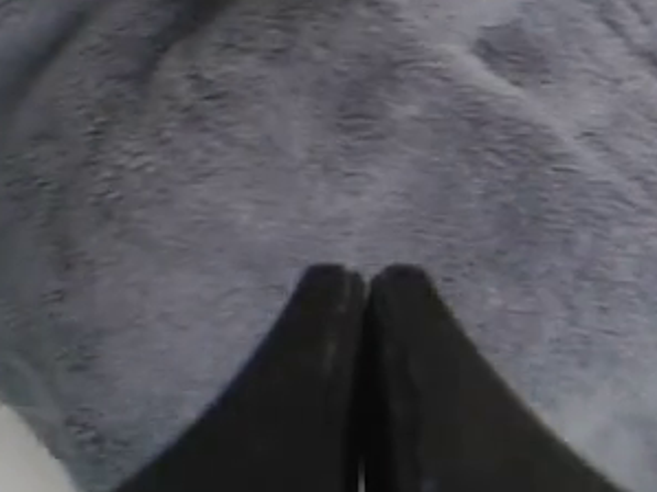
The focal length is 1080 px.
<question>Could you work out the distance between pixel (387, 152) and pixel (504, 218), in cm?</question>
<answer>2.6</answer>
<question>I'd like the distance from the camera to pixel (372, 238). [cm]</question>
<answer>21.3</answer>
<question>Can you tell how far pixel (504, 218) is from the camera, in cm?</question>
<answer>21.2</answer>
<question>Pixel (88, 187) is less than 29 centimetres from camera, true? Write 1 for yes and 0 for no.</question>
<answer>1</answer>
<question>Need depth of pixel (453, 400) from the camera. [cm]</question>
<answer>8.8</answer>
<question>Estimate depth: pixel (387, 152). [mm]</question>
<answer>209</answer>
